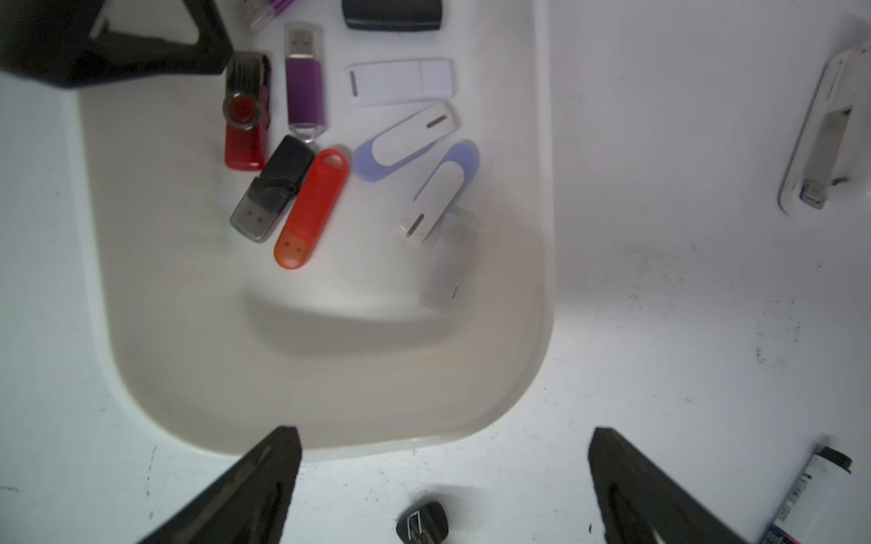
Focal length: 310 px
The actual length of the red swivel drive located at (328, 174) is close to 7 centimetres.
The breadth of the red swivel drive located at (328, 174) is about 2 centimetres.
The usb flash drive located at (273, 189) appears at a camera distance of 16 centimetres.
